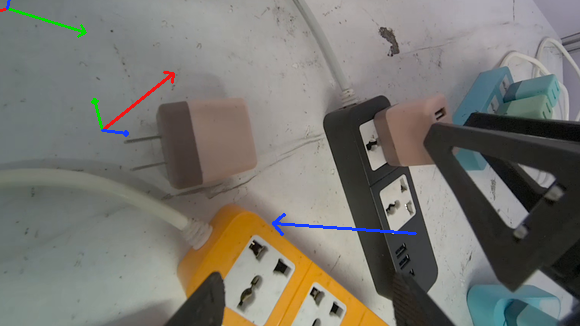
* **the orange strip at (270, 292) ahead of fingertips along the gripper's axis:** 0.031 meters.
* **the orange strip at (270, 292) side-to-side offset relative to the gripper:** Left by 0.023 meters.
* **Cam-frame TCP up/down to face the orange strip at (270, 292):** Down.
